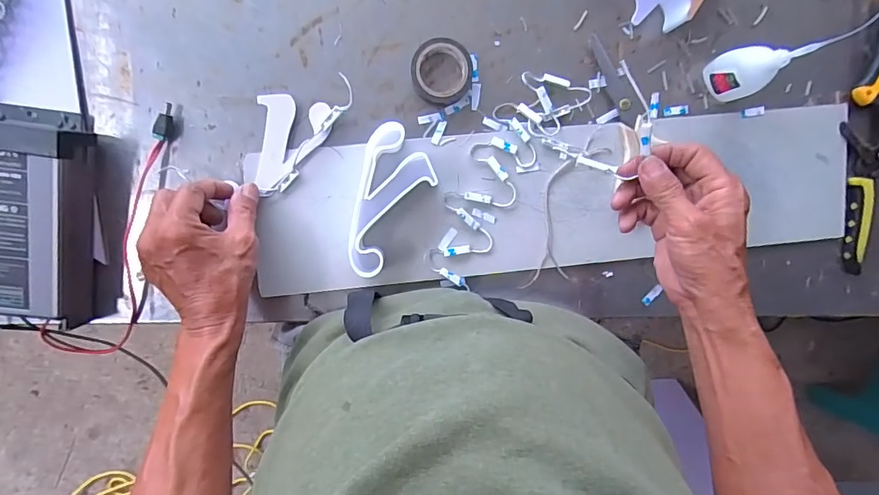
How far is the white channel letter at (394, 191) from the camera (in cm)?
43.1
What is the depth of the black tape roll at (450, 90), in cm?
43.4
